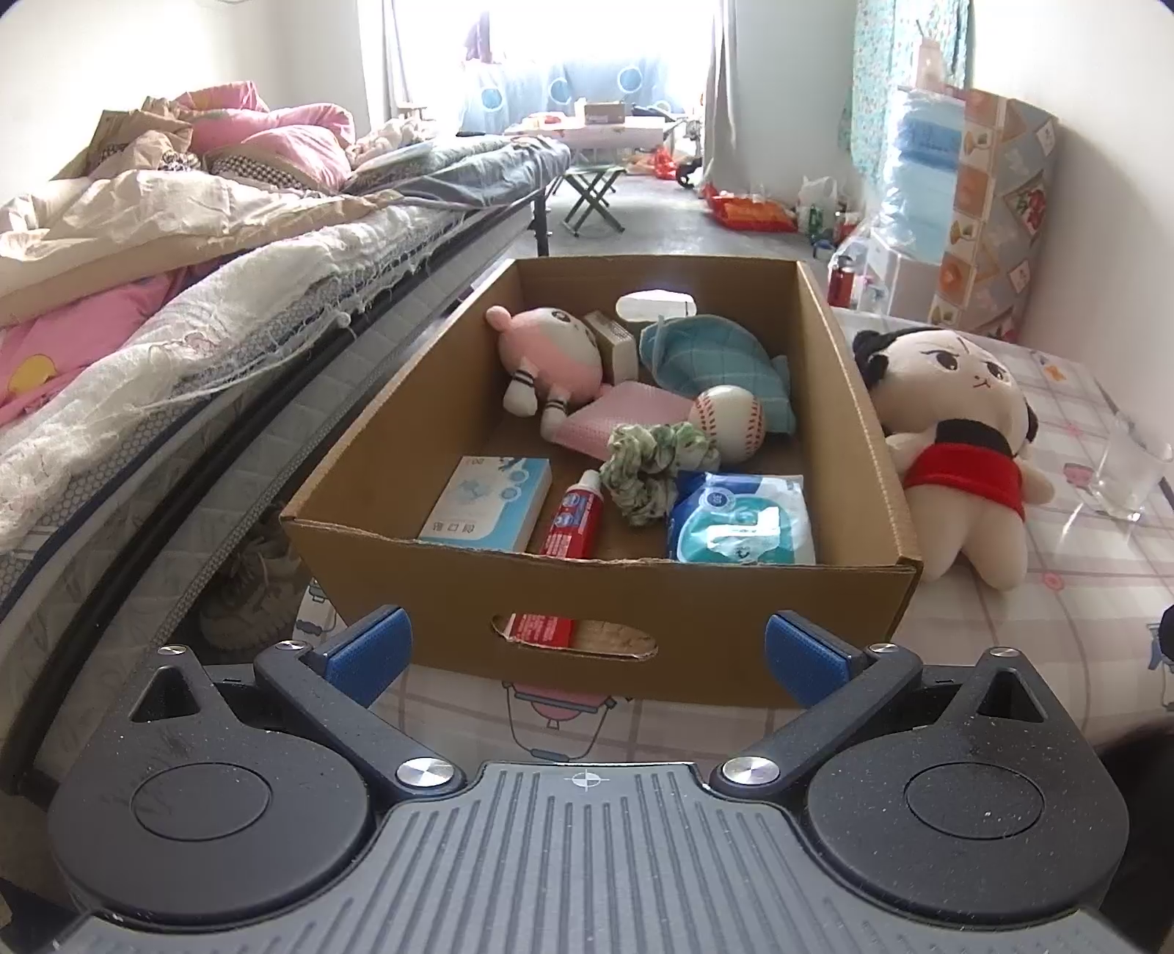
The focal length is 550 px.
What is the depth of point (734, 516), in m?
0.290
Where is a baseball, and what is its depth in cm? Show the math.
Location: (726, 422)
Endpoints: (707, 390), (755, 451)
Size in the image = √((755 - 707)² + (451 - 390)²) = 78 px
Physical size ≈ 5.6 cm
Depth = focal length · physical size / size in the image = 550 · 5.6 / 78 = 39.5 cm
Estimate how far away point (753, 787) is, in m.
0.060
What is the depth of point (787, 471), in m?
0.388
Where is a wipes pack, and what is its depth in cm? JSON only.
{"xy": [742, 521], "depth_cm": 28.5}
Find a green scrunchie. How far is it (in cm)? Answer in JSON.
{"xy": [650, 466], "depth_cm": 36.2}
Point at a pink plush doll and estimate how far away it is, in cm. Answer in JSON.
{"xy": [547, 352], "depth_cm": 44.3}
